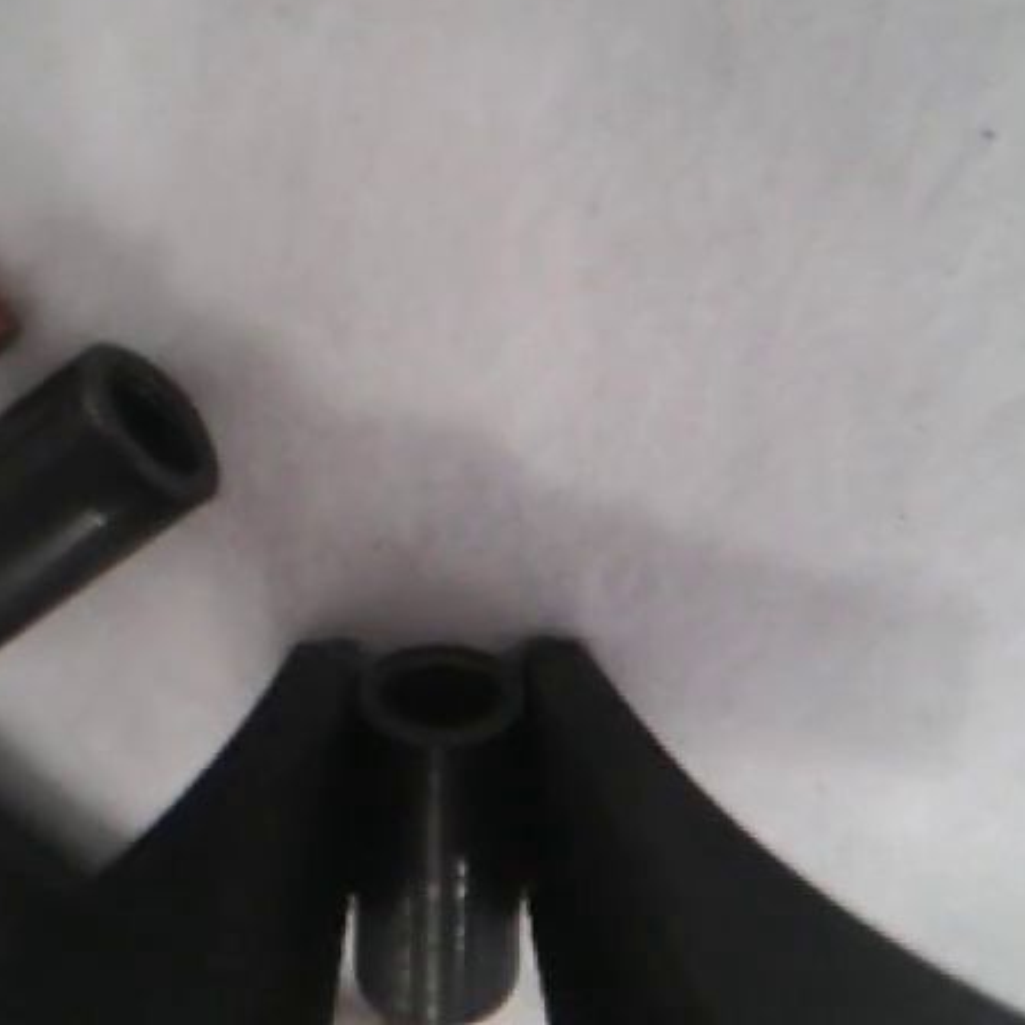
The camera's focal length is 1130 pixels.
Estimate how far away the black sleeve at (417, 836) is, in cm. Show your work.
Actual size ~ 1.5 cm
Opposite edges: (360, 836), (522, 836)
Size in pixels = 522 - 360 = 162 px
Distance = focal length * actual size / size in pixels = 1130 * 1.5 / 162 = 10.5 cm
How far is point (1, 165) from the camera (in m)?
0.112
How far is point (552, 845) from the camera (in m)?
0.101
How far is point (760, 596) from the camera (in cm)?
11.2
